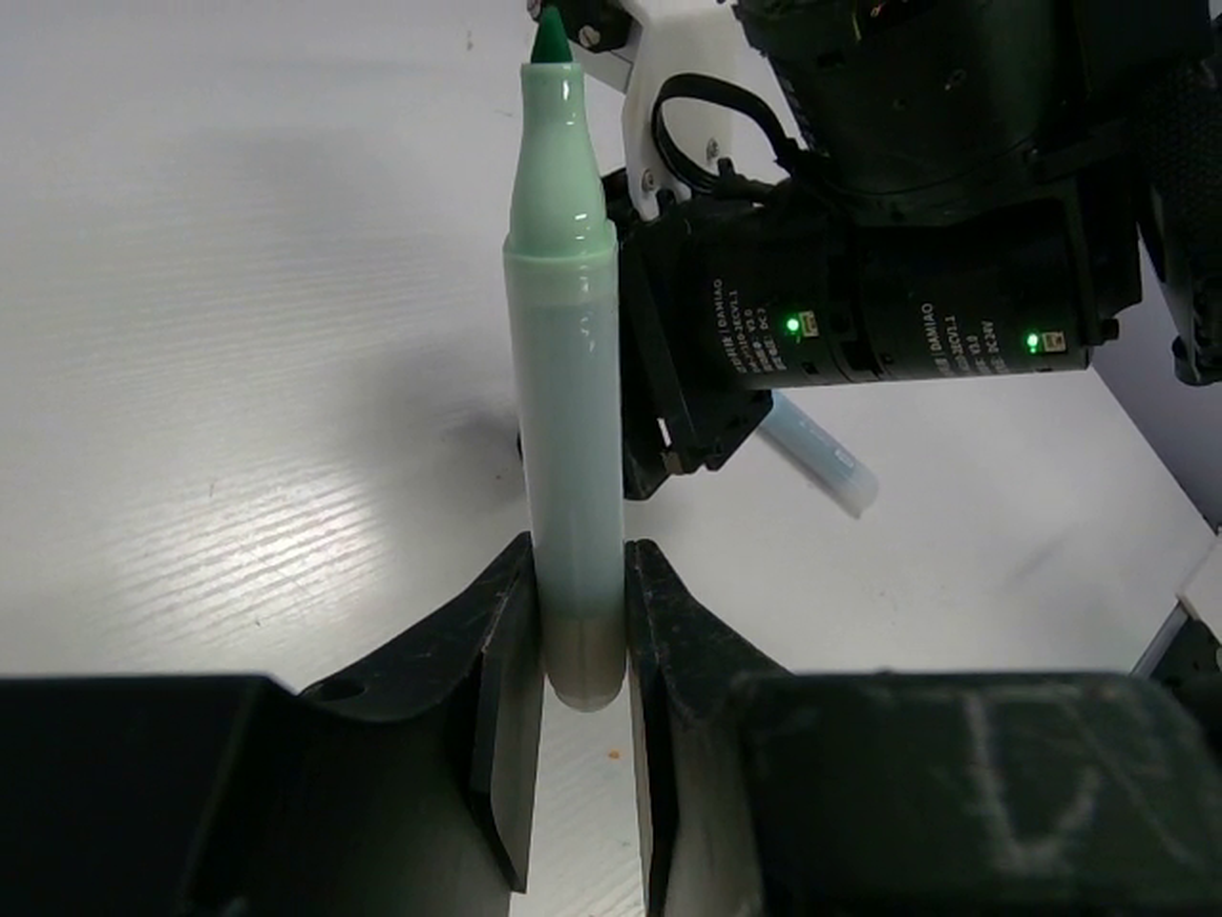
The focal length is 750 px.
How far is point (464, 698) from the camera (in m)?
0.073
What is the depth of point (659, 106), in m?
0.209
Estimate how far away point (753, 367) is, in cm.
22.2
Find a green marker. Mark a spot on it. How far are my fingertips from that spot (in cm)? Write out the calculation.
Where the fingertips would meet: at (587, 551), depth ≈ 14.9 cm
Green marker: at (562, 281), depth ≈ 8.7 cm
Ahead = object depth − fingertip depth = 8.7 − 14.9 = -6.2 cm
Right of the fingertips ≈ 0.0 cm
Down from the fingertips ≈ -3.8 cm
Straight-line distance = √(ahead² + right² + down²) = √((-6.2)² + 0.0² + (-3.8)²) = 7.3 cm
